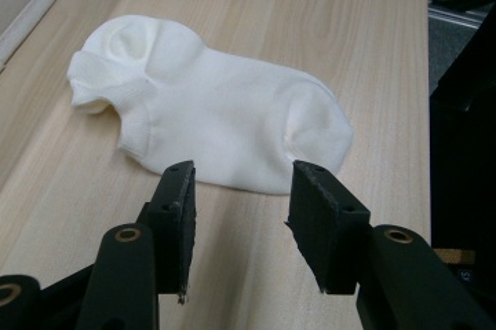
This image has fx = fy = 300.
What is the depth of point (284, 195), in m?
0.151
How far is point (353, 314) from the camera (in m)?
0.131
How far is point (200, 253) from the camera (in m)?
0.137
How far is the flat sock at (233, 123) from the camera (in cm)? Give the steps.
Real span ≈ 15.3 cm
Opposite edges: (72, 60), (340, 166)
Apparent span = √((340 - 72)² + (166 - 60)²) = 288 px
Distance = focal length × real span / apparent span = 300 × 15.3 / 288 = 15.9 cm
